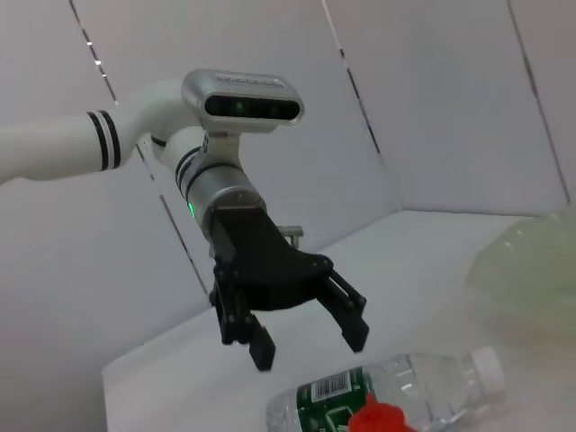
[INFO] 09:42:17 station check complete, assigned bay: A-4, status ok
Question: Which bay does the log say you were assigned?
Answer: A-4

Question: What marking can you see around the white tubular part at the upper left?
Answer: Black rings

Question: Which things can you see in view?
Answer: Robot arm with gripper and camera, plastic bottle, red object, pale green translucent item

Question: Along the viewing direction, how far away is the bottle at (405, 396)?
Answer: approx. 40.2 cm

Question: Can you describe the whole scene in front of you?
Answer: A white robot arm with a black gripper and a camera mounted on it reaches down over a white surface. Below it a clear plastic bottle with a green label lies on its side, next to a bright red object that is partly in view. A pale green, translucent item sits at the right edge, and there are light grey panels behind.

